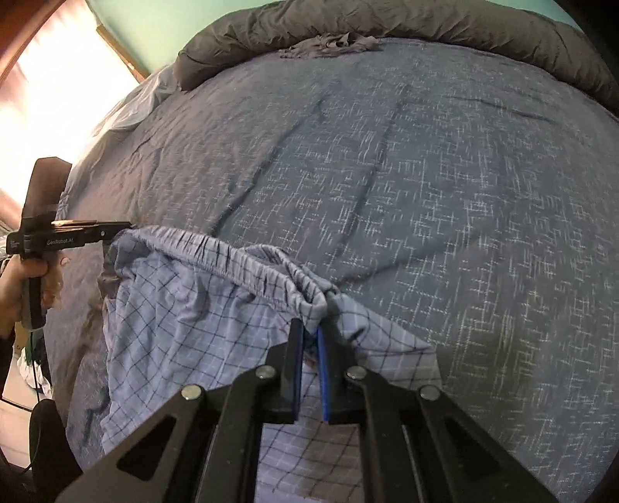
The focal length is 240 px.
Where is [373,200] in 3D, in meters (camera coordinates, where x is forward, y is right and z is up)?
(0.171, 0.048, 0.050)

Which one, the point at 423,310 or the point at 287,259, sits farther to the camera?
the point at 287,259

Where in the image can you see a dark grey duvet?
[386,23]

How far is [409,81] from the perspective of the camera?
0.246m

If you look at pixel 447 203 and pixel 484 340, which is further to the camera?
pixel 447 203

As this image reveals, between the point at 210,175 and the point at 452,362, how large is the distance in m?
0.297

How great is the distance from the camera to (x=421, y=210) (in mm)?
155

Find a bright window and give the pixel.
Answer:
[58,77]

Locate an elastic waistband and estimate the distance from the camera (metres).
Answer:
[232,262], 0.158 metres

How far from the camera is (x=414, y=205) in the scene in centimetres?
15.8

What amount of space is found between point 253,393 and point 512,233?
18.2cm

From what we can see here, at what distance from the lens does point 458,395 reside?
0.099 metres

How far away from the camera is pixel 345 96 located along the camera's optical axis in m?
0.260

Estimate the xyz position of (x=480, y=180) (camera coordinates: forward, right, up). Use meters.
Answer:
(0.147, 0.138, 0.070)

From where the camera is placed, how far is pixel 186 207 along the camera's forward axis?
0.803ft

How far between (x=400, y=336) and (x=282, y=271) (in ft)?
0.273

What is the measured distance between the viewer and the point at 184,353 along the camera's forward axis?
15.1 centimetres

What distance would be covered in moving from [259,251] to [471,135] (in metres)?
0.231

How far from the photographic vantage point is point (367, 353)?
12.4cm

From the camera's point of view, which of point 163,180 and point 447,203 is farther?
point 163,180
